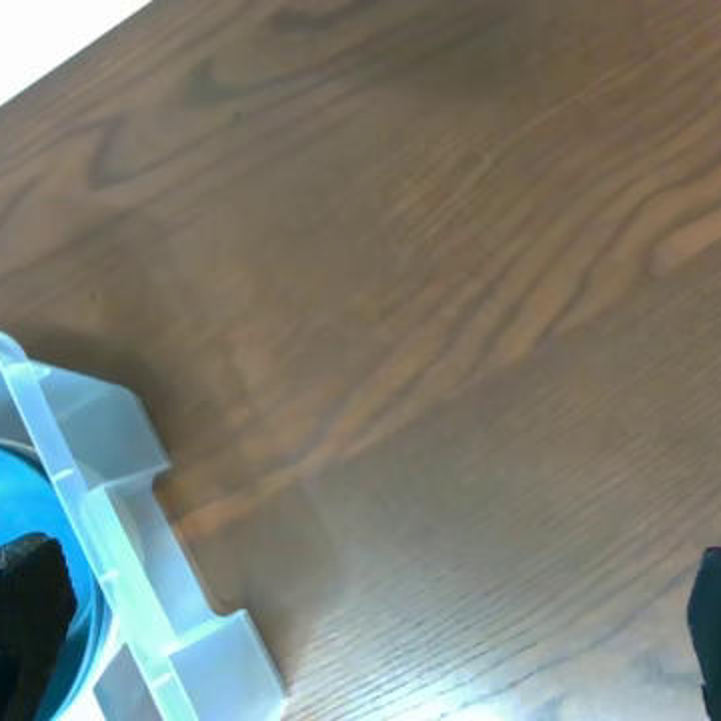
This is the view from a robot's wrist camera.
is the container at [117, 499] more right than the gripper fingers No.
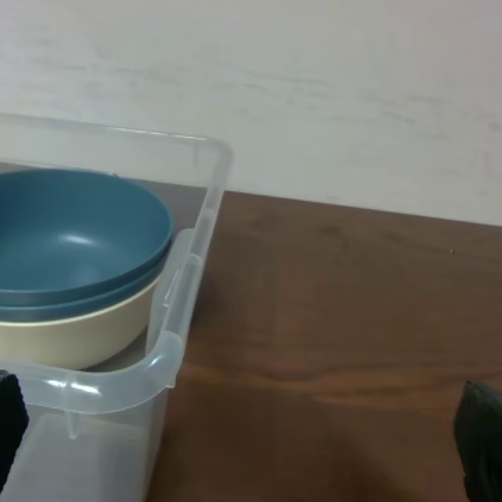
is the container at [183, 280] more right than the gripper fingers No.
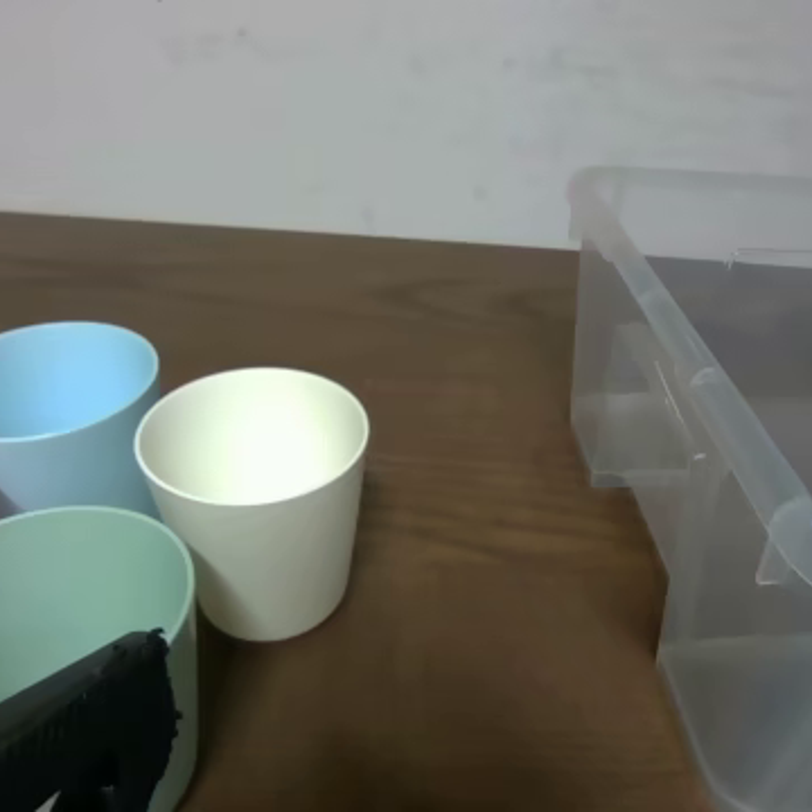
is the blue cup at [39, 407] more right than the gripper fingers No.
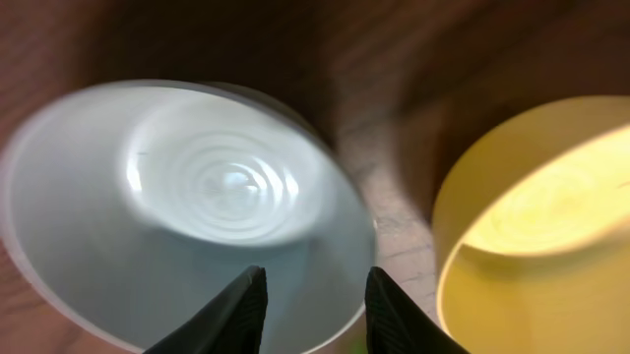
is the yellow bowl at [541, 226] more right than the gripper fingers Yes.
